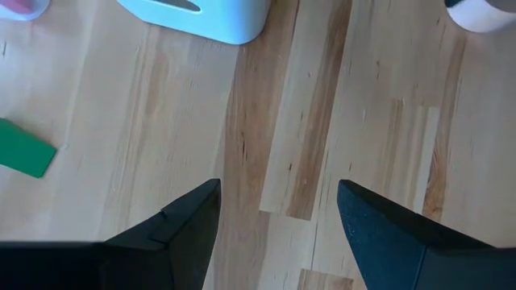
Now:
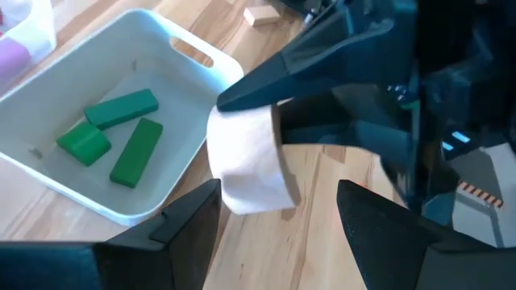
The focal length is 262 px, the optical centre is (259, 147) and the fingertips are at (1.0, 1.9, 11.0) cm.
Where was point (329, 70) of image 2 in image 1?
out of view
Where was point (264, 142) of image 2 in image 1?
out of view
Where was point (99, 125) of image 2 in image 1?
out of view
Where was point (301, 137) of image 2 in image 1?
out of view
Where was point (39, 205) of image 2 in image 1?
[149, 43]
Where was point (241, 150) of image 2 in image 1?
out of view
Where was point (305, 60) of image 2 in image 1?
out of view
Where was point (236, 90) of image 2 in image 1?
out of view
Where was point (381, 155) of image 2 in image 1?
out of view
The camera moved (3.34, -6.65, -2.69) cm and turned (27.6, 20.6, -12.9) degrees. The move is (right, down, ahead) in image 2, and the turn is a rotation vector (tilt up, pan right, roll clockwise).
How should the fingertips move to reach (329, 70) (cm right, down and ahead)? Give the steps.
In image 1: out of view, so can't triangulate
Estimated depth ≈ 9.9 cm
Right of the camera = (x - centre x) × depth / focal length = (329 - 259) × 9.9 / 262 = 2.6 cm
Down from the camera = (y - centre y) × depth / focal length = (70 - 147) × 9.9 / 262 = -2.9 cm
Offset = (right, down, depth) - fingertips = (2.6, -2.9, 9.9) - (1.0, 1.9, 11.0) = (1.6, -4.8, -1.1) cm
Between the fingers? no
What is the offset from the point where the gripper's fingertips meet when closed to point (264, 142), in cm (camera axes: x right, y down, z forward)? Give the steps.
In image 1: out of view, so can't triangulate
Estimated depth ≈ 11.3 cm
Right of the camera = (x - centre x) × depth / focal length = (264 - 259) × 11.3 / 262 = 0.2 cm
Down from the camera = (y - centre y) × depth / focal length = (142 - 147) × 11.3 / 262 = -0.2 cm
Offset = (right, down, depth) - fingertips = (0.2, -0.2, 11.3) - (1.0, 1.9, 11.0) = (-0.8, -2.1, 0.3) cm
Between the fingers? no
